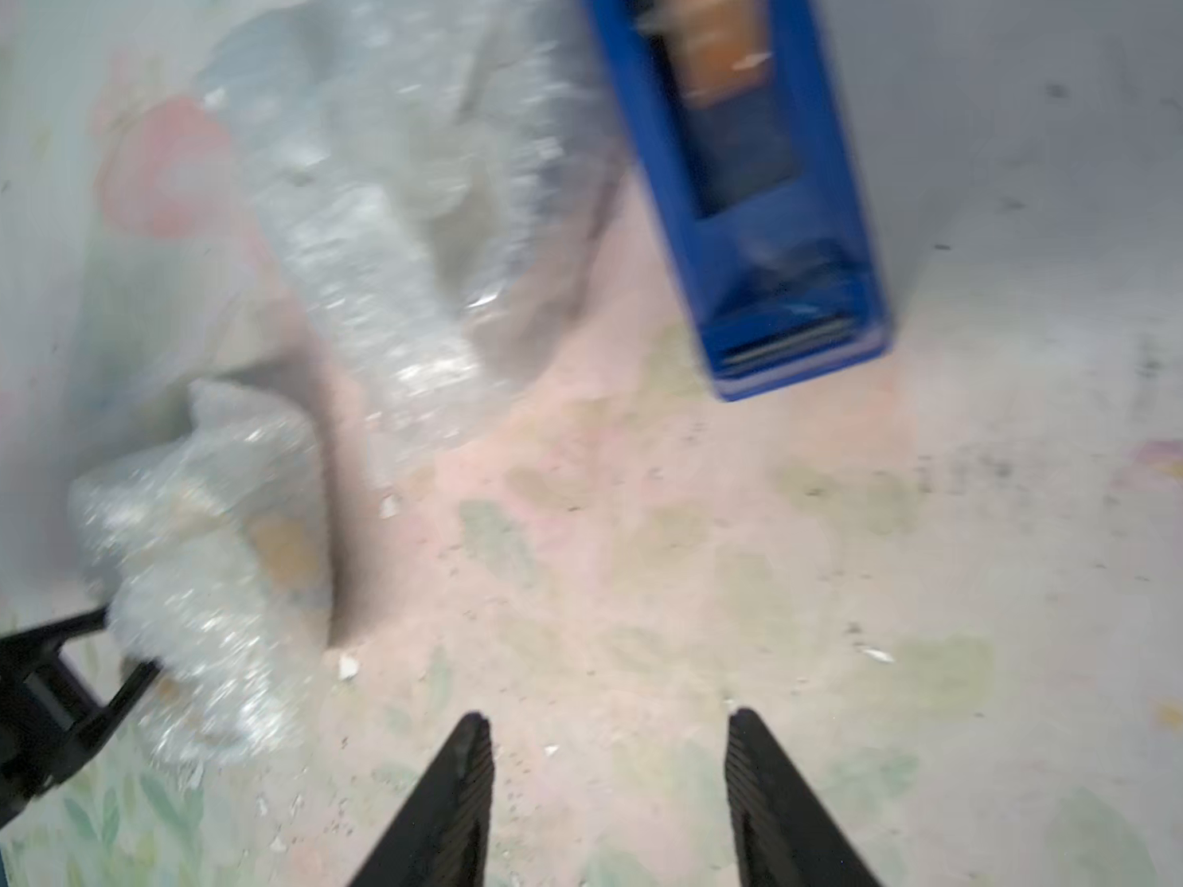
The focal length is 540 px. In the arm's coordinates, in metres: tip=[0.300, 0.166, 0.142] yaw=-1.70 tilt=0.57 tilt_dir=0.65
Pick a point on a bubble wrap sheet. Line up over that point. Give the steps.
Bubble wrap sheet: at (201, 520)
Spot straight below the gripper: (726, 534)
Gap right in the image ≈ -0.226 m
Gap up in the image ≈ -0.005 m (measured parallel to the ground, though from here the point appears above the landing spot)
Image right, in the arm's axes = (cos(yaw), sin(yaw)) = (cos(-1.70), sin(-1.70)) = (-0.129, -0.992)
Image up, in the arm's axes = (-sin(yaw), cos(yaw)) = (0.992, -0.129)
Move = gap right × image right + gap up × image up = -0.226 × (-0.129, -0.992) + (-0.005) × (0.992, -0.129) = (0.024, 0.225) m
Target = tip + move = (0.300, 0.166) + (0.024, 0.225) = (0.324, 0.391) m
Distance to move = √(0.024² + 0.225²) = 0.226 m
Lined up to begin with (within 0.02 m)? 0.226 ≥ 0.02, so no
